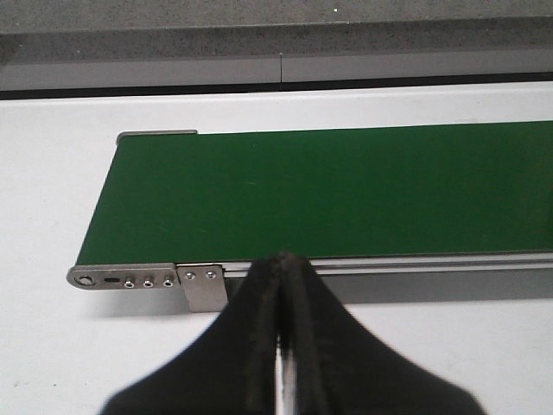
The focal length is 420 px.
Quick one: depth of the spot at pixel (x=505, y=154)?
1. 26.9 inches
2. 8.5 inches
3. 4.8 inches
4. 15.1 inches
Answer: 4
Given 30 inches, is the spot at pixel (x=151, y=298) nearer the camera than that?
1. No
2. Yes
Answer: 2
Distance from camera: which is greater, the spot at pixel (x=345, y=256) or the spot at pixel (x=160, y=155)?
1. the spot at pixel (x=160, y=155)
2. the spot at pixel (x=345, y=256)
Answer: 1
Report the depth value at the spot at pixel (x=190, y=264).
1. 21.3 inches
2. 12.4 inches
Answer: 2
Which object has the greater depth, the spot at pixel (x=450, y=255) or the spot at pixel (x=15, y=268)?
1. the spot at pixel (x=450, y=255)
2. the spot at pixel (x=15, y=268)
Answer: 2
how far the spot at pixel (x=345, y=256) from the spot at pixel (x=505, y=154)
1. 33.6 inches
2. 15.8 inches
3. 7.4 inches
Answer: 3
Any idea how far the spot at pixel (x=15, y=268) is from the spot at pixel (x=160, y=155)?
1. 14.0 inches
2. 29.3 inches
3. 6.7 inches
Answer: 3
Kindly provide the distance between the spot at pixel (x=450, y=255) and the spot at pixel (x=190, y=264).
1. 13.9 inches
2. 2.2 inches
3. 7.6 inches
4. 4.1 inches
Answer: 3
